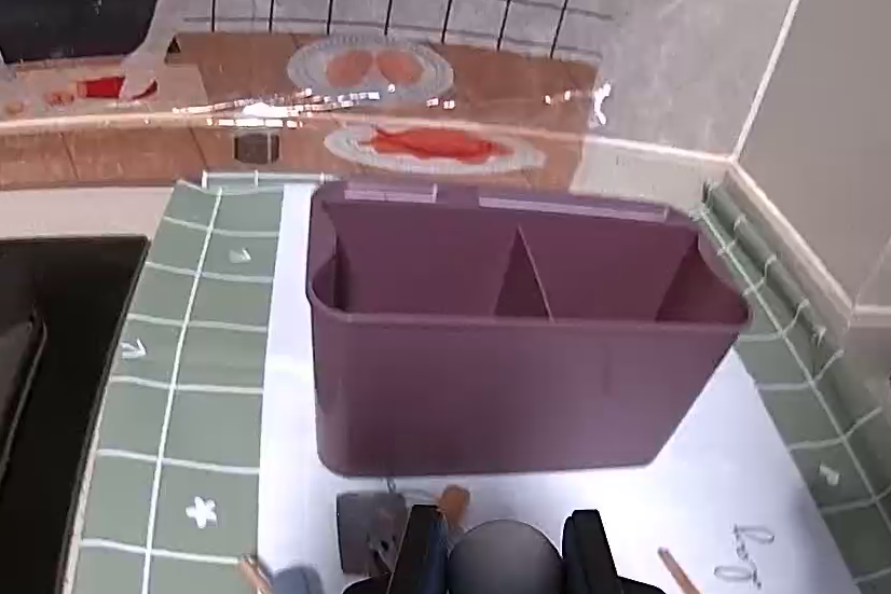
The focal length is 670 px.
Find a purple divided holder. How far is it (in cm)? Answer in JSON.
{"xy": [489, 331], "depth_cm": 24.8}
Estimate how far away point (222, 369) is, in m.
0.33
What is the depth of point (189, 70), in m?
0.40
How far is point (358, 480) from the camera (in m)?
0.31
